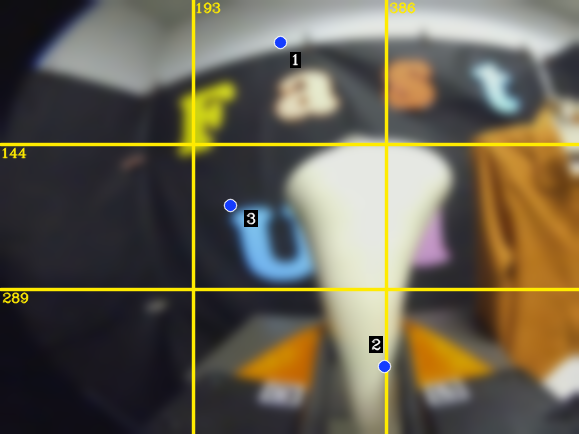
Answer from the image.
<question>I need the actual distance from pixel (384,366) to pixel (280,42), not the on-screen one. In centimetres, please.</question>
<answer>I'd say 127.4 cm.</answer>
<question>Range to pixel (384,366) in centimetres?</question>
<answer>Around 9.7 cm.</answer>
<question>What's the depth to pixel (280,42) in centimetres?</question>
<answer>About 90.1 cm.</answer>
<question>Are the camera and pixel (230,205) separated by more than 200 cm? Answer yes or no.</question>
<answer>No</answer>
